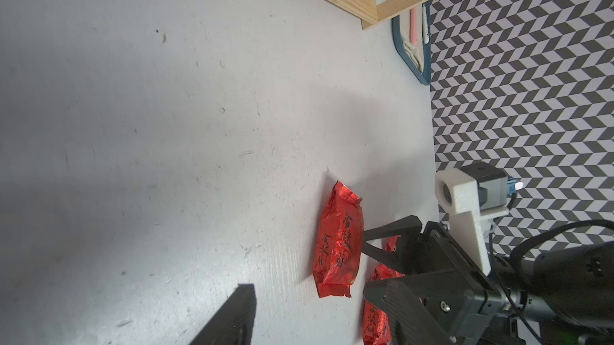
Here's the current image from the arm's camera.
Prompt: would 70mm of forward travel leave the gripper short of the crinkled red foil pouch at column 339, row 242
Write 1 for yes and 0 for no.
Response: 1

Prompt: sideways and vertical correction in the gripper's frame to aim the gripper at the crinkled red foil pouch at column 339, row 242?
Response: Move the gripper 28mm right and 74mm down.

